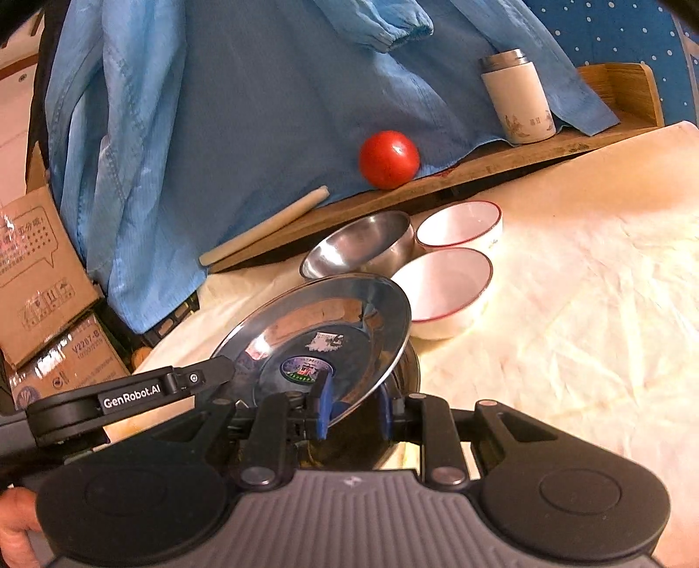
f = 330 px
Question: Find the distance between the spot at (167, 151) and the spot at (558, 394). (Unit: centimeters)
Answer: 50.5

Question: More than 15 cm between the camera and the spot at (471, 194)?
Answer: yes

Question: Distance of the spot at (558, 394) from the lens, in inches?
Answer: 6.0

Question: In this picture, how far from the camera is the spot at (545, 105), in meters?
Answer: 0.265

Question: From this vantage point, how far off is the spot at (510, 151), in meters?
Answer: 0.301

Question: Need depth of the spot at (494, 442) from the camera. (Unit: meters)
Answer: 0.068

